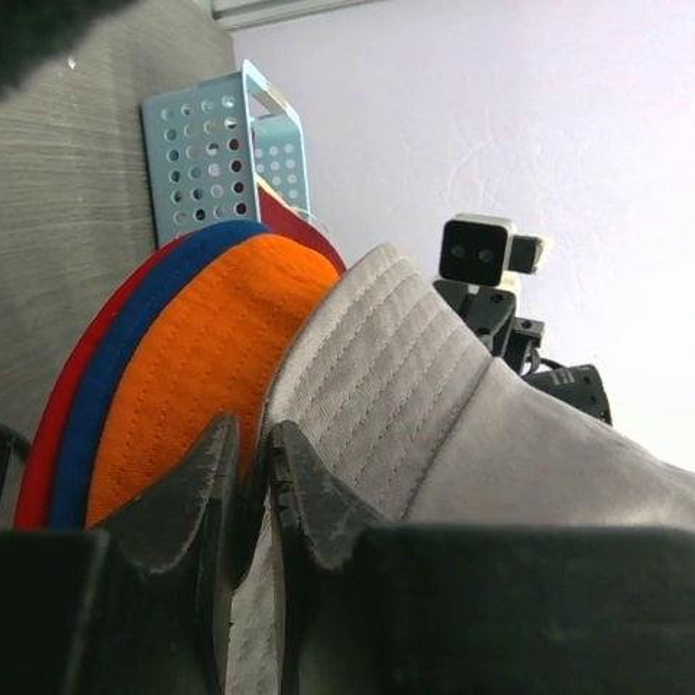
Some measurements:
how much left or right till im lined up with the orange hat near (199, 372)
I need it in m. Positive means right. -0.014
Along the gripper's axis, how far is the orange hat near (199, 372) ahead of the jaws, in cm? 2.4
